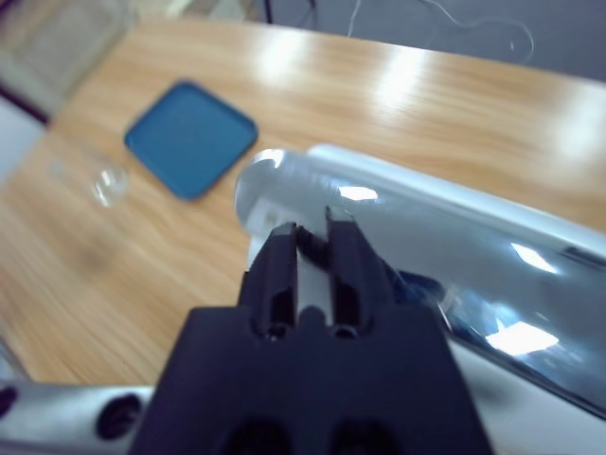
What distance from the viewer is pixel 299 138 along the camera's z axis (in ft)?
1.373

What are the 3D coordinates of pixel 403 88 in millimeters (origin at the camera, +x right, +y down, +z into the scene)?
(134, -219, 405)

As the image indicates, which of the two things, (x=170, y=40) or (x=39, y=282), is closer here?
(x=39, y=282)

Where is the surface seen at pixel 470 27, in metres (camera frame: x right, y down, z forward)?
(0.799, -1.068, 1.385)

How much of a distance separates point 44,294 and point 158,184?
0.797ft

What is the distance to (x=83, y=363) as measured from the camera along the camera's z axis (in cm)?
36.9

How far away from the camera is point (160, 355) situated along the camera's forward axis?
0.349m

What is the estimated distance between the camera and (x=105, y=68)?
619 mm

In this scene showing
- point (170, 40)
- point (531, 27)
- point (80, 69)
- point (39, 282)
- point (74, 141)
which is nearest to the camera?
point (39, 282)

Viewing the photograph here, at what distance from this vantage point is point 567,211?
0.300 metres

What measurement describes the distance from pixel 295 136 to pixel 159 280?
0.932ft

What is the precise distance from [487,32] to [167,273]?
5.859 feet

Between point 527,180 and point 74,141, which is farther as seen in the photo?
point 74,141

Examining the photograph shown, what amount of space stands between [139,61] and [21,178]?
0.342m

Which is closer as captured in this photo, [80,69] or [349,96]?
[349,96]

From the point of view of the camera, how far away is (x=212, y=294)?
36.3 centimetres

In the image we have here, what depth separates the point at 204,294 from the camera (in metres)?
0.366

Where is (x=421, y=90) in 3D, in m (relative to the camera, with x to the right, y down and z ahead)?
(0.157, -0.212, 0.396)

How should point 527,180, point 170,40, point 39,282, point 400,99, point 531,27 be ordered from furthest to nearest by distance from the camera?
point 531,27 → point 170,40 → point 39,282 → point 400,99 → point 527,180

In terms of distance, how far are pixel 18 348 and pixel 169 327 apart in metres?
0.267

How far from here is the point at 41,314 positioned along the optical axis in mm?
416

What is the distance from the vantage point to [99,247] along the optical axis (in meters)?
0.434

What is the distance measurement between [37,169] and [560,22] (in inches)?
82.44
